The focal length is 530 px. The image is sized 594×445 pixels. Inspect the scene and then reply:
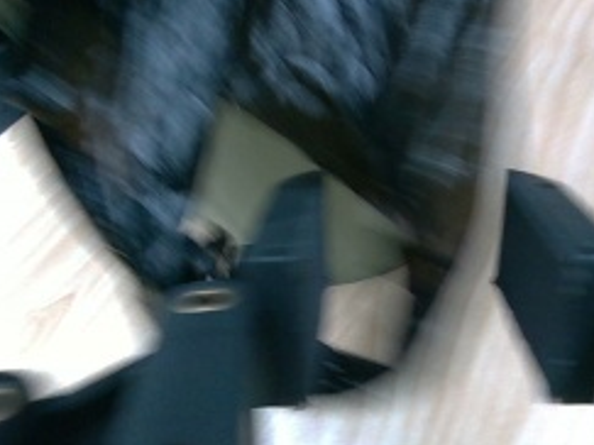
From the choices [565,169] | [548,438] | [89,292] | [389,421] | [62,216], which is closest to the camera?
[548,438]

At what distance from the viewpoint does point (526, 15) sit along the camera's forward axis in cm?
34.4

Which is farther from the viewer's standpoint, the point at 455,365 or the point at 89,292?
the point at 89,292

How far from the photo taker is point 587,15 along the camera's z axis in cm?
32.5

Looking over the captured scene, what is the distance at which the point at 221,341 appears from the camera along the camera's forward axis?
70 millimetres

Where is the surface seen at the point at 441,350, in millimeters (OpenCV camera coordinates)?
(63, 56, 224)

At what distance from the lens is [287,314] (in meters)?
0.083

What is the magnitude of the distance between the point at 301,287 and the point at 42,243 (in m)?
0.312

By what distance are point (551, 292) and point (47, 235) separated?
0.338 m

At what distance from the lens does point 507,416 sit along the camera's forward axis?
0.199 m

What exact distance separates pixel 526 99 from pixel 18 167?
0.352 meters

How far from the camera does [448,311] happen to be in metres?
0.234

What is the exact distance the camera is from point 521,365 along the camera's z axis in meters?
0.208

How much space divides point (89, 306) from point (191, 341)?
0.260 m

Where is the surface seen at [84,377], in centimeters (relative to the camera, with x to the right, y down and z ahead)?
(-10.4, 7.7, 28.1)

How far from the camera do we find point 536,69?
1.017ft

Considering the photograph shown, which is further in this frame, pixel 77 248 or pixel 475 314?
pixel 77 248
